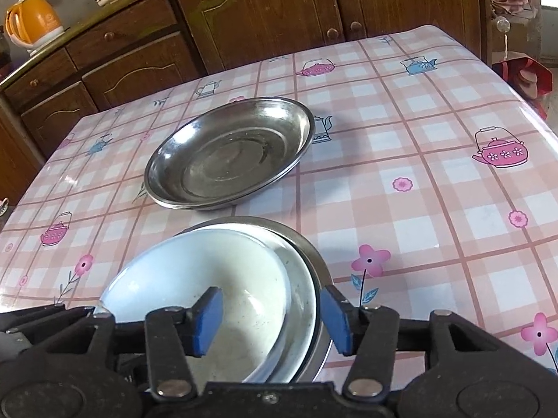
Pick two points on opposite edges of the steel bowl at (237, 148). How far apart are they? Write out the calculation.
Actual size ≈ 20.5 cm
Opposite edges: (150, 195), (309, 110)
Size in the image = √((309 − 150)² + (195 − 110)²) = 180 px
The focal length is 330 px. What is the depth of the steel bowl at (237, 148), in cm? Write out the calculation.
Depth = focal length × actual size ÷ size in the image = 330 × 20.5 ÷ 180 = 37.6 cm
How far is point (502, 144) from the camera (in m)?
0.28
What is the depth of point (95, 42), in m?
0.73
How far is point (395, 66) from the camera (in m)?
0.46
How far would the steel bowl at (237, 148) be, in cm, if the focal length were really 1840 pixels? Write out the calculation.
Depth = focal length × actual size ÷ size in the image = 1840 × 20.5 ÷ 180 = 209.6 cm
